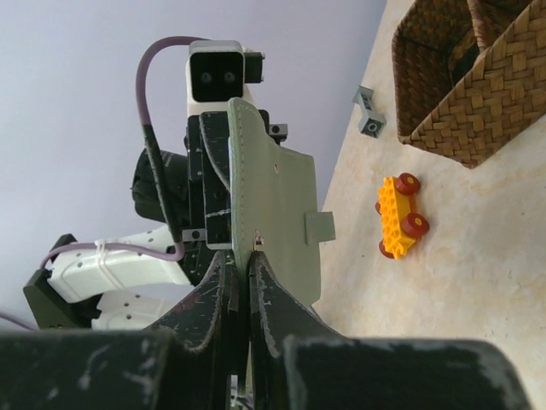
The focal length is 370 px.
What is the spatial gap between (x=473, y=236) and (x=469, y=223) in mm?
16

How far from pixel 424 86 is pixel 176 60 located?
1.795 feet

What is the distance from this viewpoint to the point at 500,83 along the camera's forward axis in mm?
286

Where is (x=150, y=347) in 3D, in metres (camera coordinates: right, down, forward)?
(-0.011, 0.013, 0.032)

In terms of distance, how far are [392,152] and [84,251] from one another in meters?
0.45

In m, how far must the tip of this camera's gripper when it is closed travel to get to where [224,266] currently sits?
0.03

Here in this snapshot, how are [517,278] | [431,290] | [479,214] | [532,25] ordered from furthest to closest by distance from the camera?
[431,290] → [479,214] → [517,278] → [532,25]

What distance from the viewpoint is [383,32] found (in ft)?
2.47

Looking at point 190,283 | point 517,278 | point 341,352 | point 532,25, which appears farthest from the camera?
point 190,283

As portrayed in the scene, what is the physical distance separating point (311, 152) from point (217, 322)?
2.594ft

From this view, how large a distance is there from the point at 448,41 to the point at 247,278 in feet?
1.51

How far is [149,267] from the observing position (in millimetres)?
408

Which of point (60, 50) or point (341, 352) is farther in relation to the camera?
point (60, 50)

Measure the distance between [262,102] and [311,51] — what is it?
0.519 feet

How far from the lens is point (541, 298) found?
264mm

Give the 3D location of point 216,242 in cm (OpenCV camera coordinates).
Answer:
(-4.0, 2.6, 25.7)

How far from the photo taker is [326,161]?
0.86m

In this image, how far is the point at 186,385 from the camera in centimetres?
3.8

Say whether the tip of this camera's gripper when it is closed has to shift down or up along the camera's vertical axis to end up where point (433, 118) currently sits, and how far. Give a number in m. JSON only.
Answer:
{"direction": "up", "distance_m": 0.096}

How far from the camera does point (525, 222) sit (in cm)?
29.5

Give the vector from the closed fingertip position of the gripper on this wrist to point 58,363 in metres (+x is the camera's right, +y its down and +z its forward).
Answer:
(-0.007, -0.008, -0.118)

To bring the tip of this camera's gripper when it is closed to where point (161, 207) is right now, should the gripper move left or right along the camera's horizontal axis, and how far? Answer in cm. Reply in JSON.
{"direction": "left", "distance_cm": 9.3}

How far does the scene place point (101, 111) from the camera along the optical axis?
30.01 inches

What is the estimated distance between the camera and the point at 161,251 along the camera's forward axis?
1.322 ft

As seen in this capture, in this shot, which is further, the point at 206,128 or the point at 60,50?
the point at 60,50

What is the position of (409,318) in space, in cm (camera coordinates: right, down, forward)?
(14.6, 12.2, 40.3)
